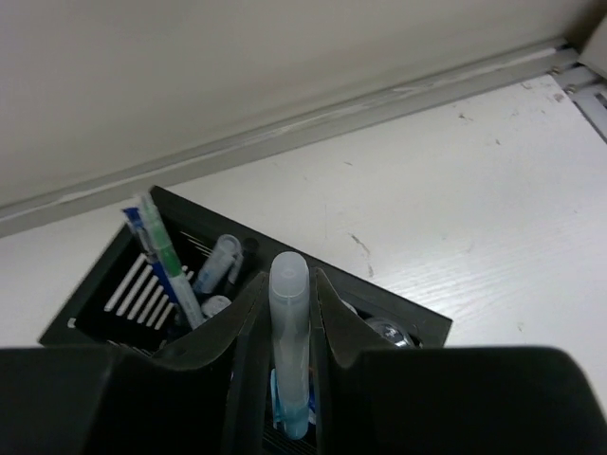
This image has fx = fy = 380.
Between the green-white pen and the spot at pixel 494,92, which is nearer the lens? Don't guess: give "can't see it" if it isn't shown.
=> Looks like the green-white pen.
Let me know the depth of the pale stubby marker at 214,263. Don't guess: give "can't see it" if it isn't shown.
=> Roughly 20.0 centimeters from the viewpoint.
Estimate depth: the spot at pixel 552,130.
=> That's 37.1 centimeters.
